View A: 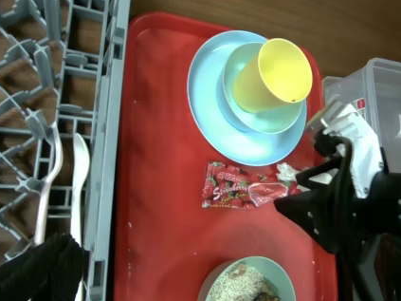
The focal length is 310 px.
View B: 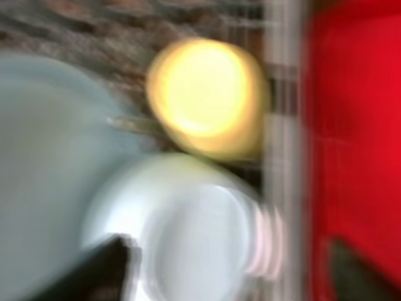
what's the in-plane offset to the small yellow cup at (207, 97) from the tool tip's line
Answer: 0.4 in to the left; 0.7 in up.
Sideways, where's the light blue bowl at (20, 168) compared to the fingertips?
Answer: 6.8 in to the left.
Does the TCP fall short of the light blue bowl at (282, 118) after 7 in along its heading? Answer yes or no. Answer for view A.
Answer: Yes.
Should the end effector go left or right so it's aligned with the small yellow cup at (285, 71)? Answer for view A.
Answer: Right.
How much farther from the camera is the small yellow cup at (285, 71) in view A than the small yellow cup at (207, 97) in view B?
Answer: 7.2 in.
